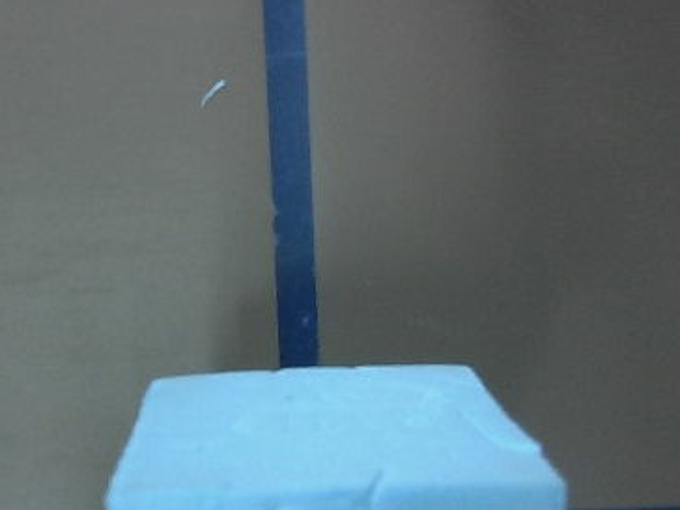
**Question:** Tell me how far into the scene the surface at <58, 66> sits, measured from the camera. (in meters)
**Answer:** It's roughly 0.205 m from the lens.

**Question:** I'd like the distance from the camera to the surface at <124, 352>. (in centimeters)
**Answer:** That's 21.2 cm.

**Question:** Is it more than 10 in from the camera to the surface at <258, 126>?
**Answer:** No.

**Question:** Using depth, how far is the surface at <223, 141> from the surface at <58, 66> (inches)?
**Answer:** That's roughly 1.7 in.

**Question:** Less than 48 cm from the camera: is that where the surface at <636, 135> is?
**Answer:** Yes.

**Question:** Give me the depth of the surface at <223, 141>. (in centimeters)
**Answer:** I'd say 20.9 cm.

